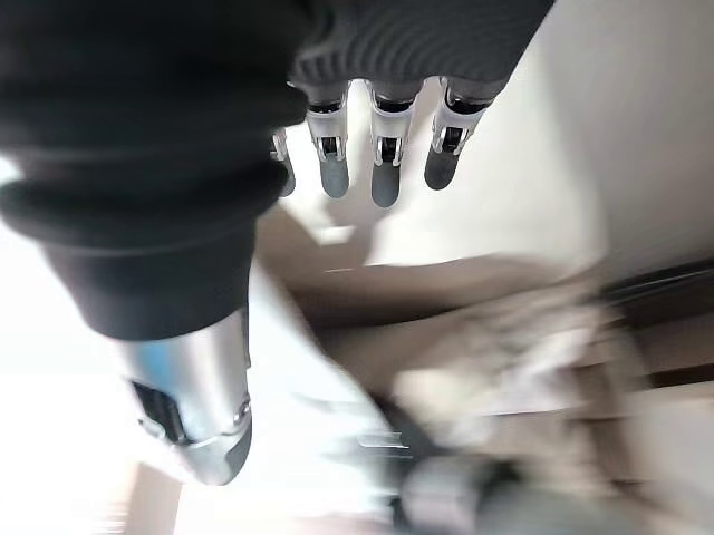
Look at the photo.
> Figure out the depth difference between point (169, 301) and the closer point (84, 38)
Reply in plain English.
The distance from the camera to point (169, 301) exceeds that to point (84, 38) by 1.0 inches.
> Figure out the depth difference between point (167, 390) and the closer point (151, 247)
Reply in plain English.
The distance from the camera to point (167, 390) exceeds that to point (151, 247) by 0.9 inches.
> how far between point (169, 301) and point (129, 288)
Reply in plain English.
A string stretched from point (169, 301) to point (129, 288) would measure 0.3 inches.
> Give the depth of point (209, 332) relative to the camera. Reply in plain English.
The camera's distance to point (209, 332) comes out to 3.4 inches.
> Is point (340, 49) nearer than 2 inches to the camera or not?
No.
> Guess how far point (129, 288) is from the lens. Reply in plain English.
The distance from the camera to point (129, 288) is 2.8 inches.
